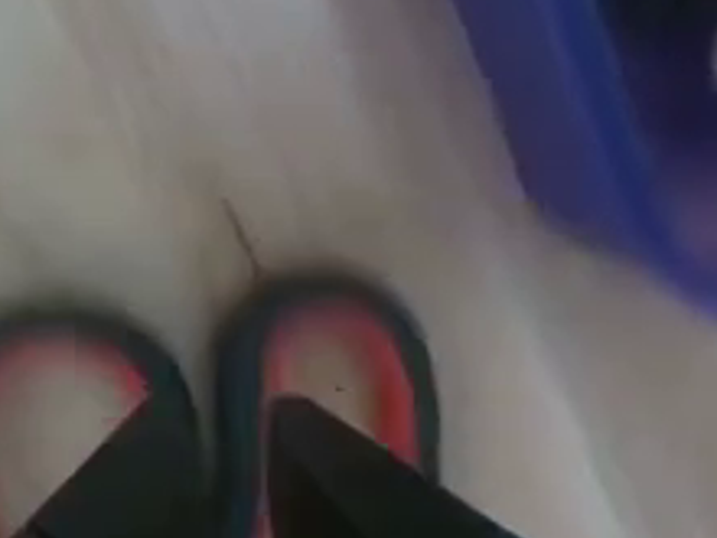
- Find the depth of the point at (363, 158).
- 6.0 inches
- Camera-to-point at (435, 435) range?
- 6.3 inches
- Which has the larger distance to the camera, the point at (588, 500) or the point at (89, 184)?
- the point at (588, 500)
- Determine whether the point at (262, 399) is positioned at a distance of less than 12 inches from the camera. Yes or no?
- yes
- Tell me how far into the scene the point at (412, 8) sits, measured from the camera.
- 6.0 inches
